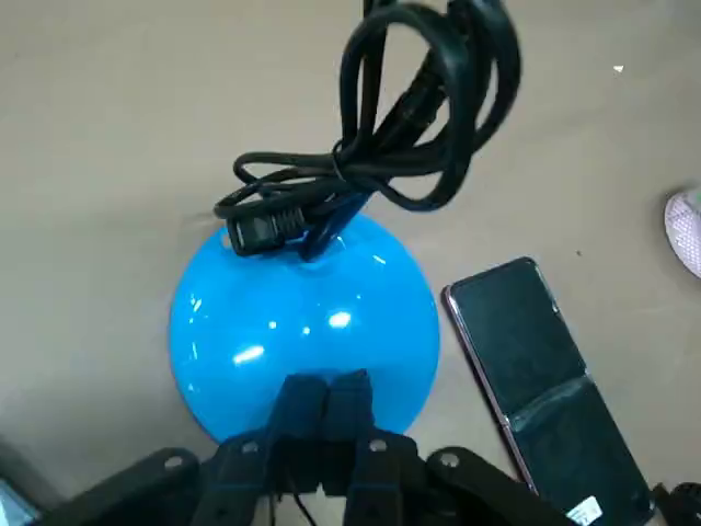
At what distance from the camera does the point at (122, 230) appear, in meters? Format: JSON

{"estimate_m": 0.206}

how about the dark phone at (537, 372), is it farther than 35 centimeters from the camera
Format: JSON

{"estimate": false}

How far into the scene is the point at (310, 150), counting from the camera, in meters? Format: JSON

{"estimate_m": 0.255}

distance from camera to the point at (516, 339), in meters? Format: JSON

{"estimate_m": 0.254}

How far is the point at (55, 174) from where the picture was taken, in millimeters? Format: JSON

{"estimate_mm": 204}

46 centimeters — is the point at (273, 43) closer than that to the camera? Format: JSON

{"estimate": true}

